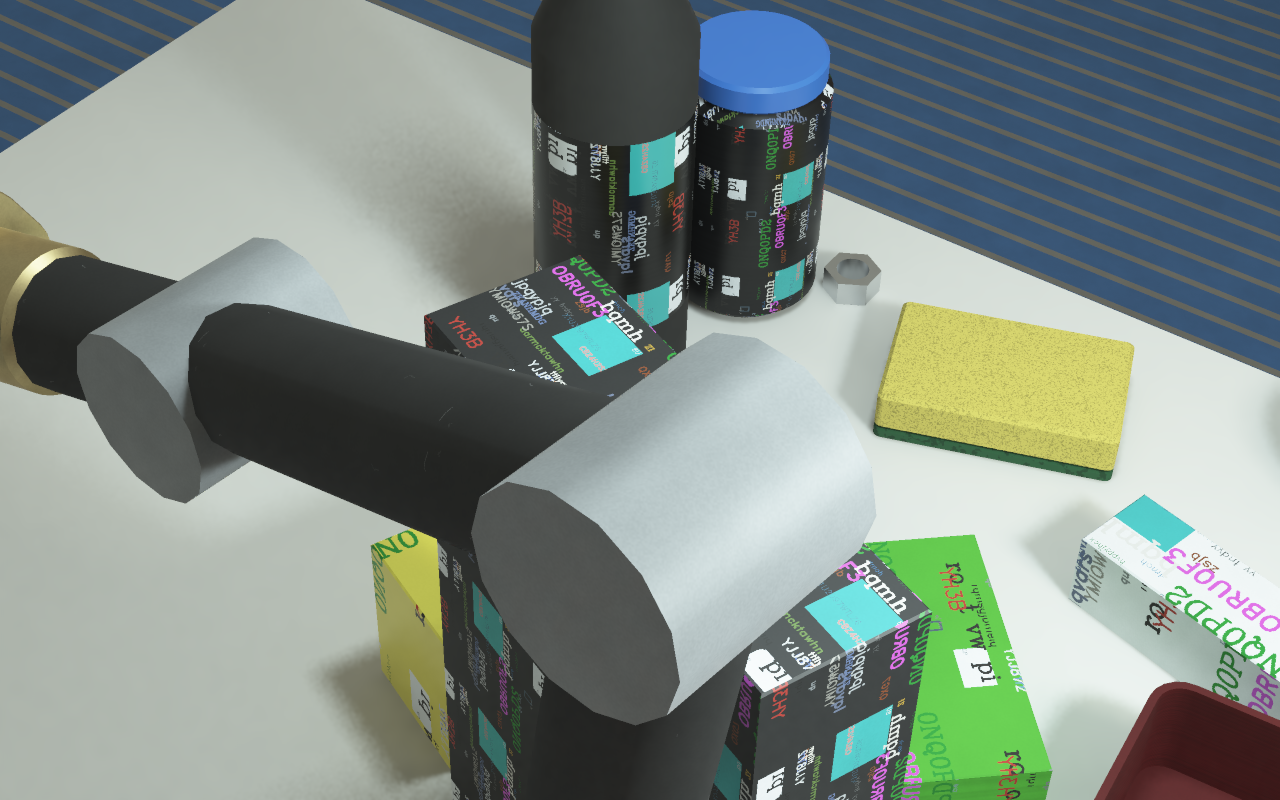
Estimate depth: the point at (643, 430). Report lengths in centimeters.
That's 45.1cm.

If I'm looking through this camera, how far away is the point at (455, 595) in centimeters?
Estimated at 78.2cm.

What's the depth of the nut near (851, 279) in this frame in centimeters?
112.4cm.

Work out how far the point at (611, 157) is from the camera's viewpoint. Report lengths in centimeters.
About 97.8cm from the camera.

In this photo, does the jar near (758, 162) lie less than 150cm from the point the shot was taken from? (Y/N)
Y

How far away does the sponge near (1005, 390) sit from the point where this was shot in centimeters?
Around 104.4cm.

